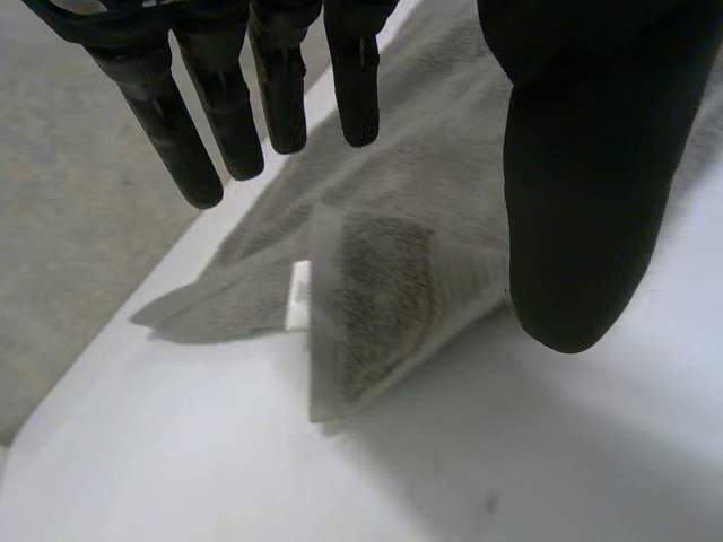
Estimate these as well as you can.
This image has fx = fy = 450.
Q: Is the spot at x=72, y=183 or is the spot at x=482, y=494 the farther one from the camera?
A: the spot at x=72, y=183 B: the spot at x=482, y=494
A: A
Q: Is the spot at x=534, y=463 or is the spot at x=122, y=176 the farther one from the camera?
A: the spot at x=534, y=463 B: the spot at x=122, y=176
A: B
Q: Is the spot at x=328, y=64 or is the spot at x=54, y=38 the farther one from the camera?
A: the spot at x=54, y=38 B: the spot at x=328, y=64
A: B
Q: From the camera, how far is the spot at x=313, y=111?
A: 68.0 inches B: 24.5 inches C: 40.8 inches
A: B
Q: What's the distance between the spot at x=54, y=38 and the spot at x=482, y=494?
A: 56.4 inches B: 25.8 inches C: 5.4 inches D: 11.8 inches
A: B
